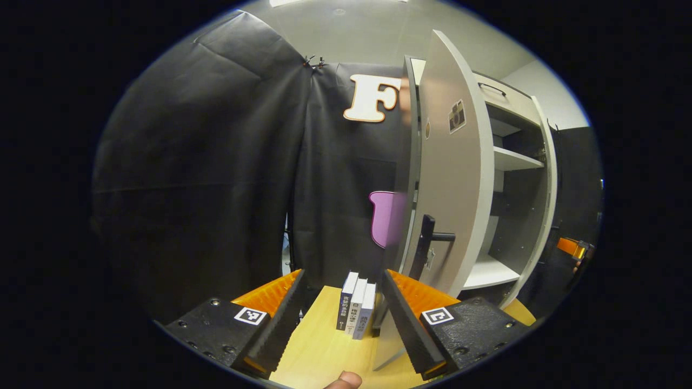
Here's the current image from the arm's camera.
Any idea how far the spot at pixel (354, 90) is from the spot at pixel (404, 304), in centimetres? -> 86.1
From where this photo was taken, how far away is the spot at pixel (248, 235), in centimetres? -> 45.4
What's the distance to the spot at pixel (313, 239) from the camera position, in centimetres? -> 75.9
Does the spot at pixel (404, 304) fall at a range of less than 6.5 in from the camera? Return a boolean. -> true
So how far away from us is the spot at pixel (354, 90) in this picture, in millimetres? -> 660
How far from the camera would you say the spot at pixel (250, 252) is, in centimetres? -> 46.3
